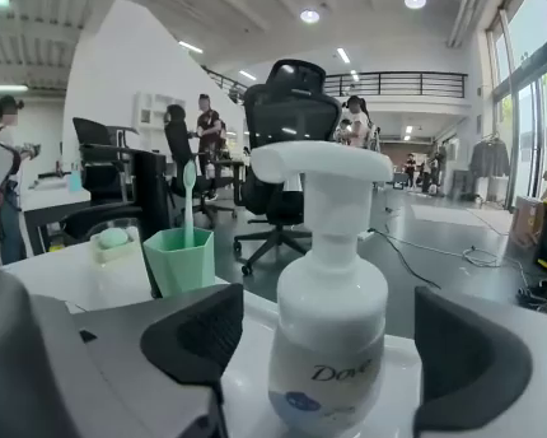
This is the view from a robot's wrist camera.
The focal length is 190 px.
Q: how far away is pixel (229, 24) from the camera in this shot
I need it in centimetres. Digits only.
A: 503
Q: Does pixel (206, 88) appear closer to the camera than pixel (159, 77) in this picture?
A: No.
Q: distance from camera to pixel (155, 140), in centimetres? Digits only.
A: 357
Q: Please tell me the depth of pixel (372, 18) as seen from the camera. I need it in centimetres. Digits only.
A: 354
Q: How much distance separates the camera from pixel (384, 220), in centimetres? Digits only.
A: 212
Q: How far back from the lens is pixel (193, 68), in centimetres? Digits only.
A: 367
